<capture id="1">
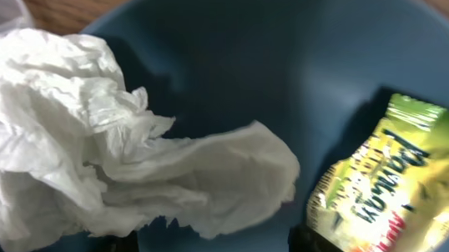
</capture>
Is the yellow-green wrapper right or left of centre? right
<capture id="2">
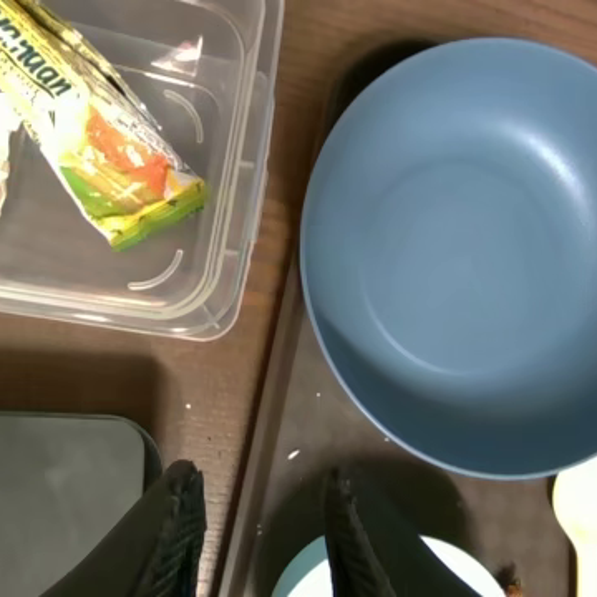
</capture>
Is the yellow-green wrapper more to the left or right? left
